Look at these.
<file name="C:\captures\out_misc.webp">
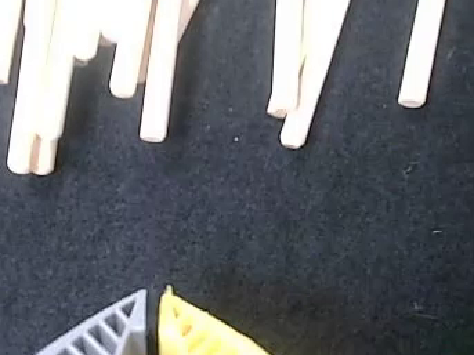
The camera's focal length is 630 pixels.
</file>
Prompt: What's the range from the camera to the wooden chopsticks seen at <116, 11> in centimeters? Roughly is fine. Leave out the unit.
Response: 15

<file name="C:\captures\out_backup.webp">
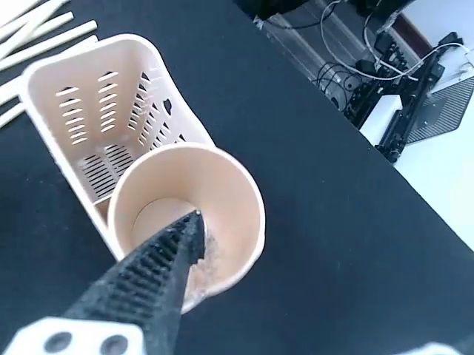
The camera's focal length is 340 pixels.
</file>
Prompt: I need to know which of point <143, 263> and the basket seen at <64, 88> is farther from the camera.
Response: basket seen at <64, 88>

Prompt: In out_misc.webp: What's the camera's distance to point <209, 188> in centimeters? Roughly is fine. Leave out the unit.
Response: 15

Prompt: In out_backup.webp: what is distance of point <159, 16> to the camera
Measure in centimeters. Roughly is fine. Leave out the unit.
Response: 38

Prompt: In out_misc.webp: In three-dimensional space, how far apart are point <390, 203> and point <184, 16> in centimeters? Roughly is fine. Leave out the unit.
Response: 7

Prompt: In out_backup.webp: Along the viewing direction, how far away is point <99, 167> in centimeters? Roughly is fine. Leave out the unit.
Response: 32

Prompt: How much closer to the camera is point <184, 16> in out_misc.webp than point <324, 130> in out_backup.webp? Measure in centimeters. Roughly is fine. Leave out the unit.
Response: 27

